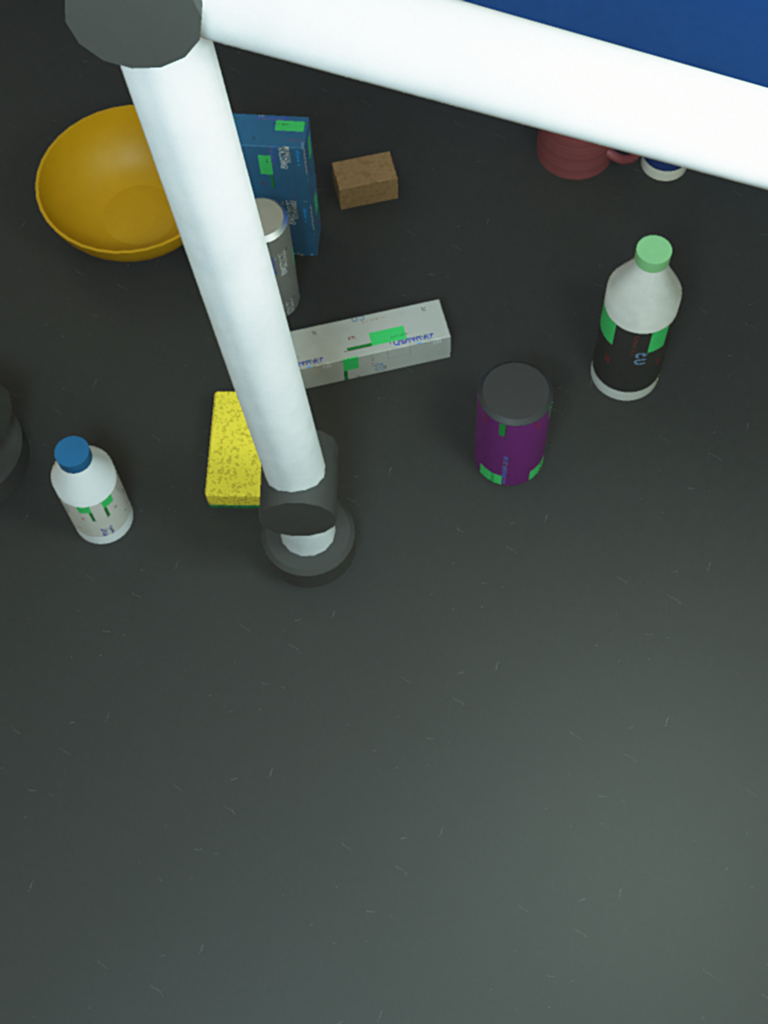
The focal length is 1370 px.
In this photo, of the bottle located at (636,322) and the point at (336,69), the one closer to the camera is the point at (336,69).
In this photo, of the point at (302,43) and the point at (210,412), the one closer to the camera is the point at (302,43).
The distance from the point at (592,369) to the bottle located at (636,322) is 0.13 m.
